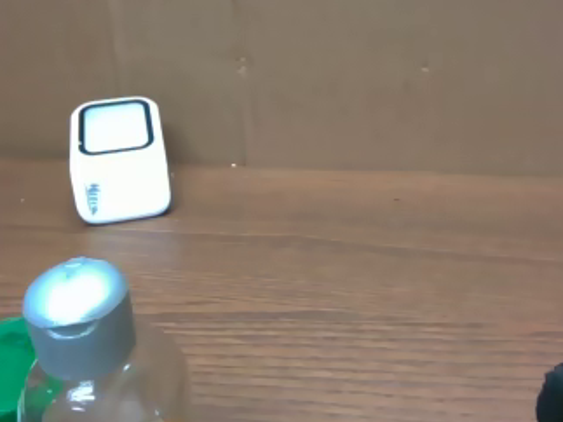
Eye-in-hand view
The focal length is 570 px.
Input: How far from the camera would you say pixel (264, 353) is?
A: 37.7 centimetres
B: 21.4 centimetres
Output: A
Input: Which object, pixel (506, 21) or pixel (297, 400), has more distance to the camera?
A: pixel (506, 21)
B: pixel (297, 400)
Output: A
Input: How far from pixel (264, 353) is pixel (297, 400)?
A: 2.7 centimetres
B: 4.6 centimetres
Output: B
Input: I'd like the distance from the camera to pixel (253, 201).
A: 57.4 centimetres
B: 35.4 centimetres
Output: A
